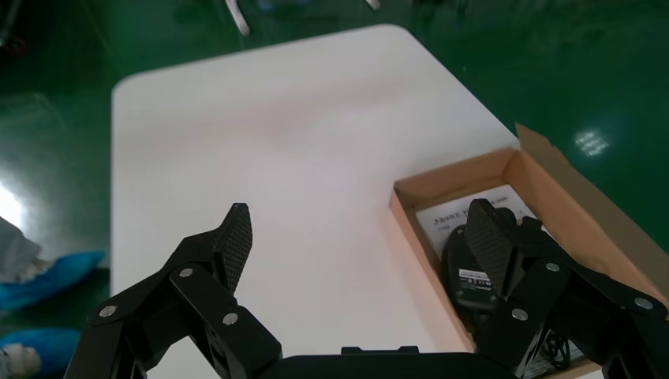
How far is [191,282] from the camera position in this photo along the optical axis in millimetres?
95

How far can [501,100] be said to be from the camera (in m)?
1.794

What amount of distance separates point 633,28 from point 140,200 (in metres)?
3.070

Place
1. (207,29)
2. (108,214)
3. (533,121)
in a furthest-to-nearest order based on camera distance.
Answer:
(207,29) > (533,121) > (108,214)

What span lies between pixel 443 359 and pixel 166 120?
58.9 centimetres

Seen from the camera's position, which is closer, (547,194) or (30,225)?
(547,194)

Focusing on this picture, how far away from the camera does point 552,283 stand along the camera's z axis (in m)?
0.091

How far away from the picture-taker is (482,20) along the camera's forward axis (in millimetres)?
2330

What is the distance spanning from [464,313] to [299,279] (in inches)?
7.20

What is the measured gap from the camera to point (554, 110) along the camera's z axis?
1.756 meters

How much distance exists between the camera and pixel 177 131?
539mm

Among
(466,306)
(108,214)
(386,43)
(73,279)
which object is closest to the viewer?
(466,306)

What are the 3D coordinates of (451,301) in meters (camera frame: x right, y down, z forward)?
(0.124, 0.116, 0.369)

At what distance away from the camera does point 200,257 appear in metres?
0.108

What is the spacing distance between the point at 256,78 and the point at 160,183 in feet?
0.872

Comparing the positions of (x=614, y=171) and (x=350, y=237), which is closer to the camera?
(x=350, y=237)

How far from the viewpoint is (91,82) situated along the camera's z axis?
1844mm

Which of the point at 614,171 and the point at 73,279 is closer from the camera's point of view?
the point at 73,279

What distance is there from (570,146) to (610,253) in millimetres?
1490

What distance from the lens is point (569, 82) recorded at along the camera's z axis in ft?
6.249

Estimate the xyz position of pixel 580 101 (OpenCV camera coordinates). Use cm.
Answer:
(128.7, -48.5, 180.0)

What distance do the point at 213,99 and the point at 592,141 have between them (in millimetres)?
1753

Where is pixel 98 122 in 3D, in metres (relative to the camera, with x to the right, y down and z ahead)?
(-1.142, -0.338, 1.633)
